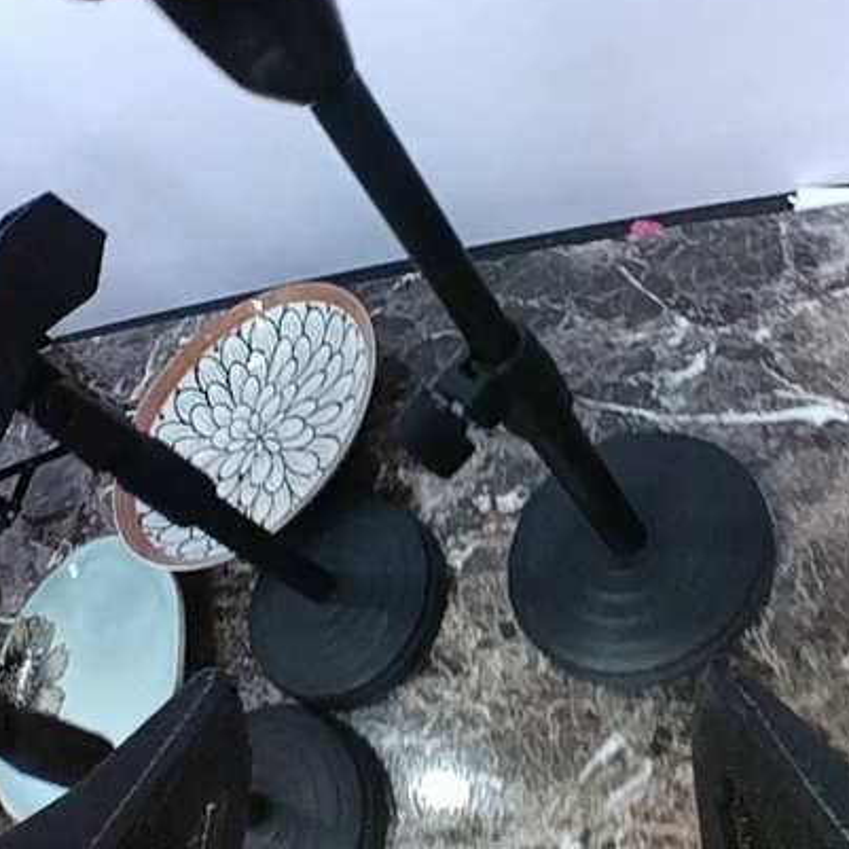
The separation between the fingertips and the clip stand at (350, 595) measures 24 centimetres.
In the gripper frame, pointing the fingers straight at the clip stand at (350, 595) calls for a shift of 6 centimetres to the left and 16 centimetres down.
